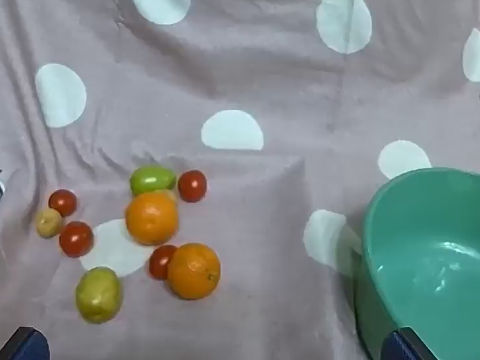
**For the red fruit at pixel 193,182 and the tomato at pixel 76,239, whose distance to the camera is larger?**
red fruit

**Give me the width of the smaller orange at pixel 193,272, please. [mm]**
39

